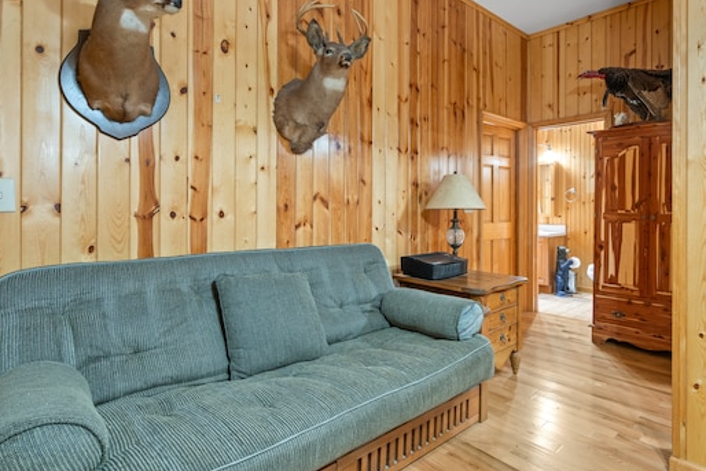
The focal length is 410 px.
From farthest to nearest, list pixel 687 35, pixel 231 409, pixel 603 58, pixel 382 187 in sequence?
pixel 603 58 > pixel 382 187 > pixel 687 35 > pixel 231 409

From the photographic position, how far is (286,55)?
7.88 feet

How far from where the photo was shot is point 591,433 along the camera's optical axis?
2.05 metres

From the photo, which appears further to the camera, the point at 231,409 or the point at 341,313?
the point at 341,313

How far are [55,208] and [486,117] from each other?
3369mm

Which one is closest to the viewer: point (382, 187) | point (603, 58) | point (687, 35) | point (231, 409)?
point (231, 409)

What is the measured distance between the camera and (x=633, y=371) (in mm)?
2816

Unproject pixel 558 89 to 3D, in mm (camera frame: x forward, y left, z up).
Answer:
(4022, -2087, 1478)

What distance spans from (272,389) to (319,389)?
0.55 feet

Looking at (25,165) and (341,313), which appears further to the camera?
(341,313)

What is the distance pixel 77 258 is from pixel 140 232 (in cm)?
26

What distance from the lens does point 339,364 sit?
1.79m

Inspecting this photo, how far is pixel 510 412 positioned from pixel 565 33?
3.66 m

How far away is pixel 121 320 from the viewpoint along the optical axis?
1637 mm

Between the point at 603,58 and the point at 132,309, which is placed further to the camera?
the point at 603,58

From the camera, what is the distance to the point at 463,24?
353cm

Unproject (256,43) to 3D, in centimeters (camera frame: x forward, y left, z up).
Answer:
(228, 53, 107)

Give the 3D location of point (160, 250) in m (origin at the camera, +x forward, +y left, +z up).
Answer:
(2.03, 0.91, -0.07)

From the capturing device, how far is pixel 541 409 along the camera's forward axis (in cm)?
230

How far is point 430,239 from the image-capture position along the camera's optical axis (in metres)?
3.30

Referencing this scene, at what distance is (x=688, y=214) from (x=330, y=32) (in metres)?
2.19

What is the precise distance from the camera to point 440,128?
3.36 m

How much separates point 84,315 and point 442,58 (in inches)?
120
